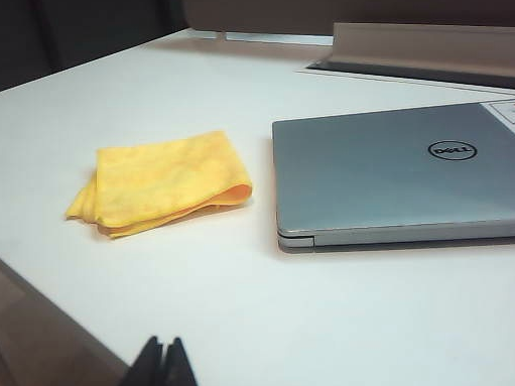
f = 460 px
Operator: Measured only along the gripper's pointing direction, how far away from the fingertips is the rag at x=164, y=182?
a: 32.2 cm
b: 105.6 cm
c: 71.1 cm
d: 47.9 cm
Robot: a: 32.2 cm
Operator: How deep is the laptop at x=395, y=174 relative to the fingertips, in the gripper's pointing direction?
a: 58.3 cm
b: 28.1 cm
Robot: b: 28.1 cm
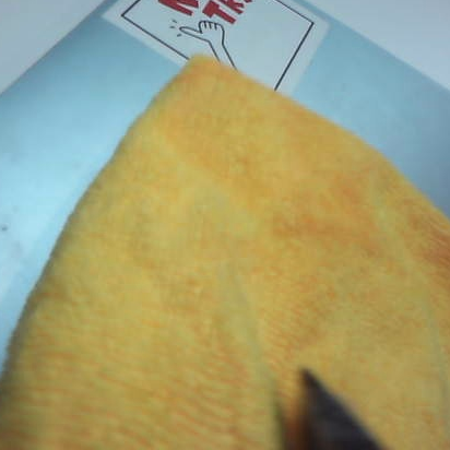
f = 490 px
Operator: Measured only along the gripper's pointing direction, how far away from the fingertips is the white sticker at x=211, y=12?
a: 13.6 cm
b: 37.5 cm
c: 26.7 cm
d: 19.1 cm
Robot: d: 19.1 cm
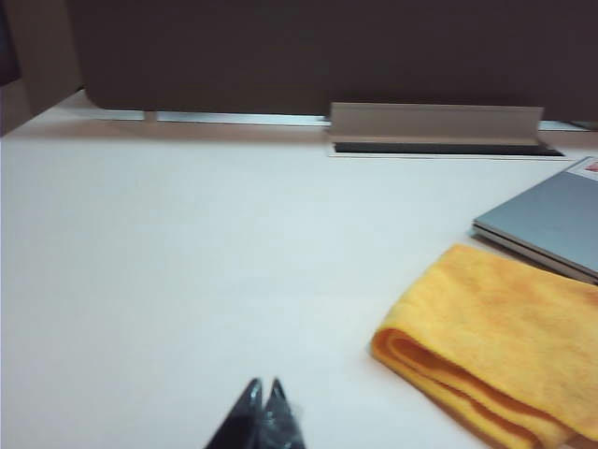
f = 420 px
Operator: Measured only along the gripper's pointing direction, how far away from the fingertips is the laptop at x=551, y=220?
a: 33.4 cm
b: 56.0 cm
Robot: a: 33.4 cm
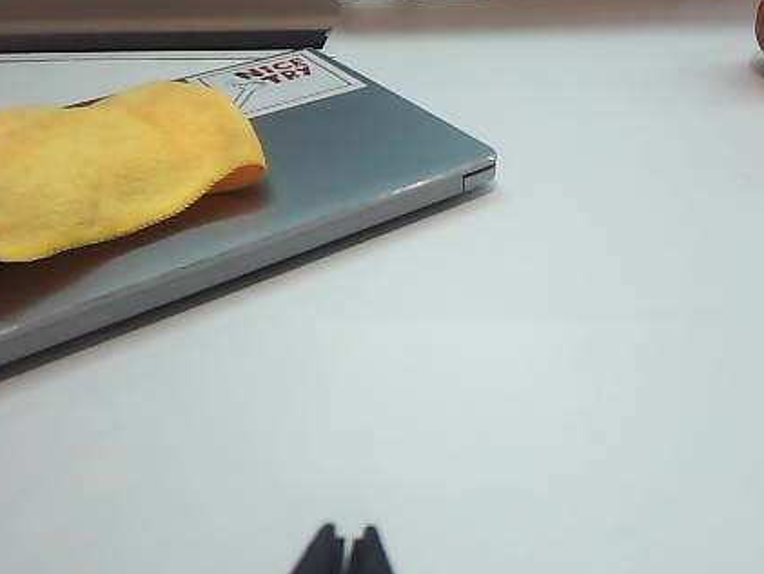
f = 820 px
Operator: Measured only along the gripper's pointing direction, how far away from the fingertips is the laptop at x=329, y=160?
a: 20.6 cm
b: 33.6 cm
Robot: b: 33.6 cm
